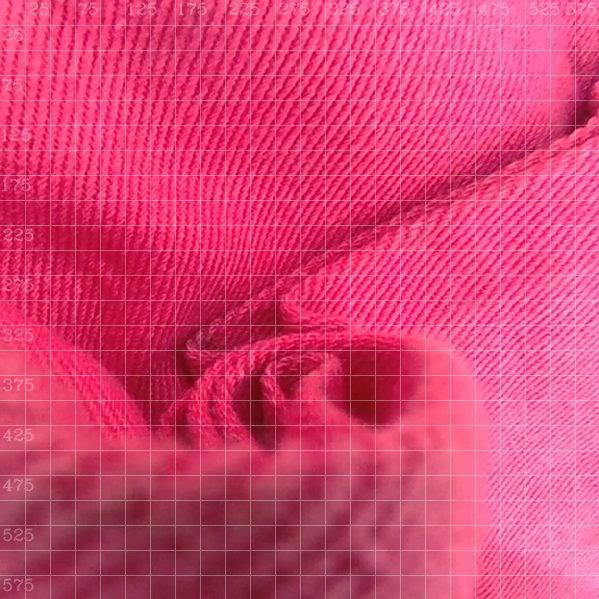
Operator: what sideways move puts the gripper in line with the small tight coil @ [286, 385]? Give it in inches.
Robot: For the small tight coil @ [286, 385]: 0.2 in right.
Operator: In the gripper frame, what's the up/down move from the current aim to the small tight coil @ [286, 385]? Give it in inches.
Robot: Offset is 0.9 in up.
